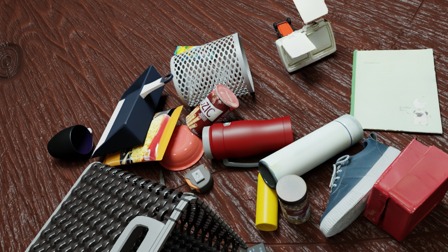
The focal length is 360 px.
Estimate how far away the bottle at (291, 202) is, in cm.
69.8
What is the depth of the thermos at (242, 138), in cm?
83.0
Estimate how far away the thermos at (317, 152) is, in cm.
75.3
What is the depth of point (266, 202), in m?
0.734
